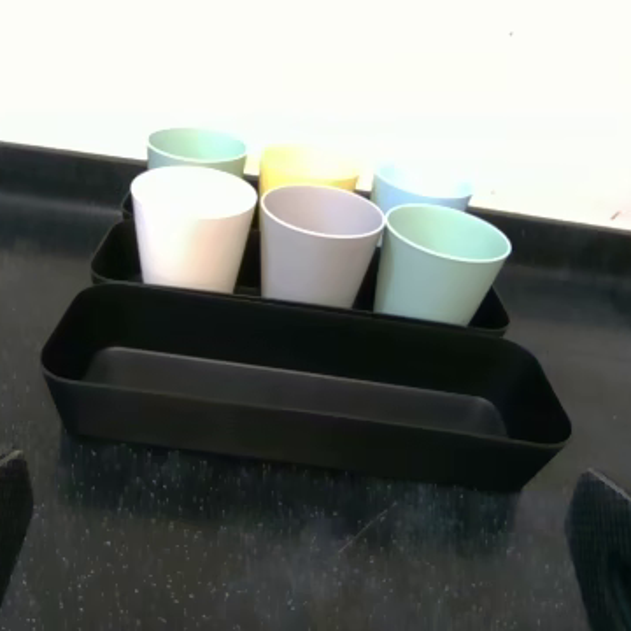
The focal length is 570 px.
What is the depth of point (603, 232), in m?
0.486
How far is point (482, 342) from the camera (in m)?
0.329
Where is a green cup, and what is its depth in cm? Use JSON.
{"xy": [454, 262], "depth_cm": 31.6}
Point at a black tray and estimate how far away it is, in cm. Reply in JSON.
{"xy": [198, 370], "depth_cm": 33.9}
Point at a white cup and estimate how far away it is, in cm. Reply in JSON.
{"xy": [195, 190], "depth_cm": 36.2}
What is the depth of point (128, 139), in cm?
47.9
